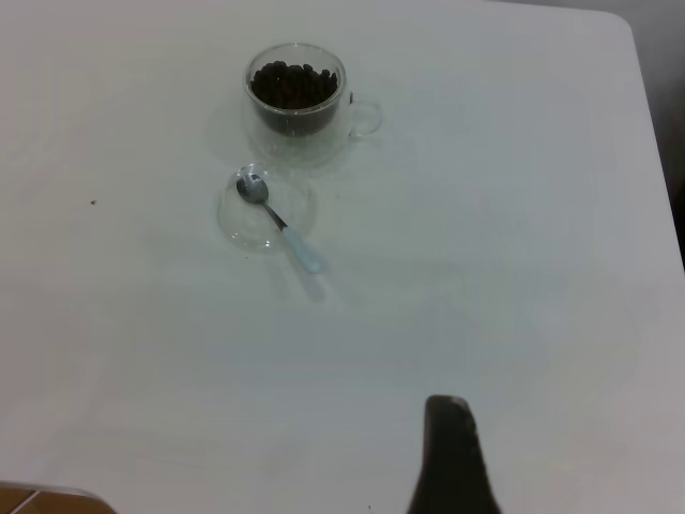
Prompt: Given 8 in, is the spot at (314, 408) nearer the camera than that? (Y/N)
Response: N

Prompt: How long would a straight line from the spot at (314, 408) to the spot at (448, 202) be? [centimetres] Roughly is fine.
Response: They're about 22 cm apart.

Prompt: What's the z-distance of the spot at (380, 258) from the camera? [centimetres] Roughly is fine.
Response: I'd say 54 cm.

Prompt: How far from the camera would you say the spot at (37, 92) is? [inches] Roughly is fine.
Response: I'd estimate 24 in.

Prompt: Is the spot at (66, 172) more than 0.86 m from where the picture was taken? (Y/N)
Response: N

